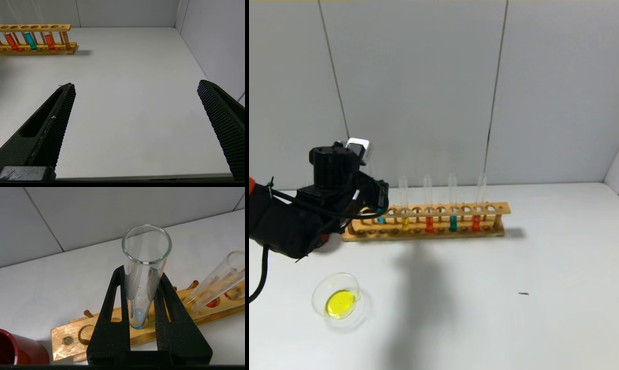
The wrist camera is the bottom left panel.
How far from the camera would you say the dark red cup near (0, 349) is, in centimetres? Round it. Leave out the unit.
22
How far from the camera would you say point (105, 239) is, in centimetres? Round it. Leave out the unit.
36
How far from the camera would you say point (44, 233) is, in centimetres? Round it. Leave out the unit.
31
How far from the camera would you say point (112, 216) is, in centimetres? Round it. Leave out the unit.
31
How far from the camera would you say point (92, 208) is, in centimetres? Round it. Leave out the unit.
29
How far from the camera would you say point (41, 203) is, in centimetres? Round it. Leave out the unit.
26
